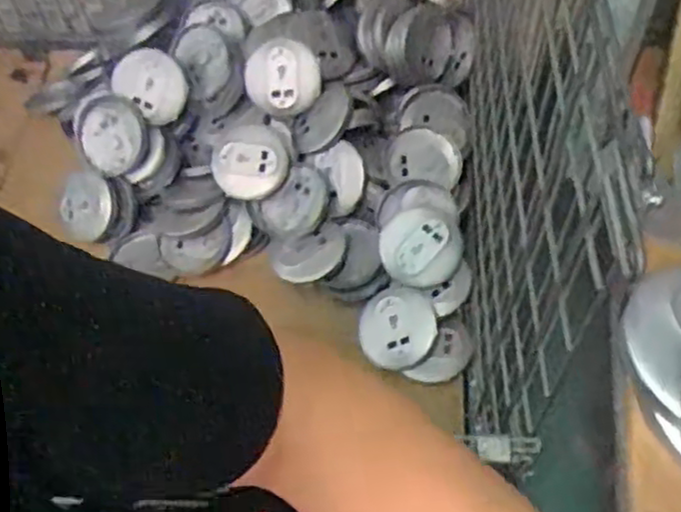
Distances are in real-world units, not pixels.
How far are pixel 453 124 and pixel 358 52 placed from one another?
204mm

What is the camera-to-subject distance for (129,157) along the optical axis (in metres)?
1.17

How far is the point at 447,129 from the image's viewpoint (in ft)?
4.06

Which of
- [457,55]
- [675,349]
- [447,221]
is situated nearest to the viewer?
[675,349]

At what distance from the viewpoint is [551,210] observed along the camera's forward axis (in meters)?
0.64

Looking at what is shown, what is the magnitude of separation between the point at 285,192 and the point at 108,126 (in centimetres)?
30.2

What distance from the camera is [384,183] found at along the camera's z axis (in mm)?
1167

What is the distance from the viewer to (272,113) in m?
1.18

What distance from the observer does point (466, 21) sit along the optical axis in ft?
4.04

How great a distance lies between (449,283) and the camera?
1.14 m

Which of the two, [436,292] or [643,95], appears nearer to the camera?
[436,292]

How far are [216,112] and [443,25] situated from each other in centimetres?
40.6

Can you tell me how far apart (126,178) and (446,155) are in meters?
0.53

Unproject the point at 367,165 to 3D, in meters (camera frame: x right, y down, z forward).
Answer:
(0.045, -0.149, 1.186)

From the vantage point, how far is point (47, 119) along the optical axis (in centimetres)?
126.1

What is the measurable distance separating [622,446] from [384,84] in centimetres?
92.6

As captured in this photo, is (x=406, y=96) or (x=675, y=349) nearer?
(x=675, y=349)

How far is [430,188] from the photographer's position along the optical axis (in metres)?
1.15

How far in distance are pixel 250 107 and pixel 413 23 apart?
33.6cm

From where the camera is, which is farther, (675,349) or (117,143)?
(117,143)

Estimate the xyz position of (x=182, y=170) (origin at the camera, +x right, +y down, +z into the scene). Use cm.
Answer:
(-26.4, -14.2, 120.1)

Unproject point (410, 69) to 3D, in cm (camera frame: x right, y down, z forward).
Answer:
(12.2, -32.3, 125.0)

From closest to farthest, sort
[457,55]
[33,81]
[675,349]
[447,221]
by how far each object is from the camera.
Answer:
[675,349], [447,221], [457,55], [33,81]
